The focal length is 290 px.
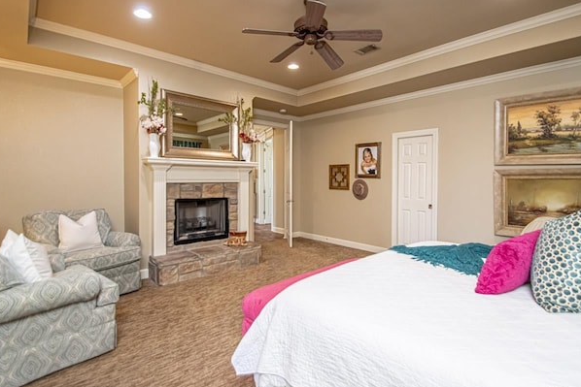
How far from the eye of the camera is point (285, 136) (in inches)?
263

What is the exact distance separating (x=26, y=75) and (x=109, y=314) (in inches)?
128

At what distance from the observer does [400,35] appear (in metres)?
3.35

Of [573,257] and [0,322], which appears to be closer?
[573,257]

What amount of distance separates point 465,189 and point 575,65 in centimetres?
181

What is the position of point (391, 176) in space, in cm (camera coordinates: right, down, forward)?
(173, -30, 499)

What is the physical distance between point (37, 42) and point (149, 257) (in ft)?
8.91

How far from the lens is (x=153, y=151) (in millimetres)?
3713

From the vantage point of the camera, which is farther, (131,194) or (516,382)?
(131,194)

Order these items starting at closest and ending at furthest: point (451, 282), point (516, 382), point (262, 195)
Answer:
point (516, 382)
point (451, 282)
point (262, 195)

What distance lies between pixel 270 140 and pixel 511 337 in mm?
7423

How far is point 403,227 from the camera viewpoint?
4.90 meters

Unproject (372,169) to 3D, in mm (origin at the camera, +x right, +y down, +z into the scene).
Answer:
(1480, -443, 5243)

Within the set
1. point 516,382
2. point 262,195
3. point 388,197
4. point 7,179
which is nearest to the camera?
point 516,382

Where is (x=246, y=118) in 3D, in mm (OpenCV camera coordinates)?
(-709, -1201, 4623)

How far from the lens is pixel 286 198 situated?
6.57 metres

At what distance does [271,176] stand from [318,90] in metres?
3.40

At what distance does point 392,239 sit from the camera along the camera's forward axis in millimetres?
5016

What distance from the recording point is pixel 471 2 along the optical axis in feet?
8.86

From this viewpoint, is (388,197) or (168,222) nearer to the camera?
(168,222)

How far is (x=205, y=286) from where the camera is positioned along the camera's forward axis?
356 centimetres

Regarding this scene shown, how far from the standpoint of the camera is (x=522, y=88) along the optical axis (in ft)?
12.1

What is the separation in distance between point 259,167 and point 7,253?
6.70 m
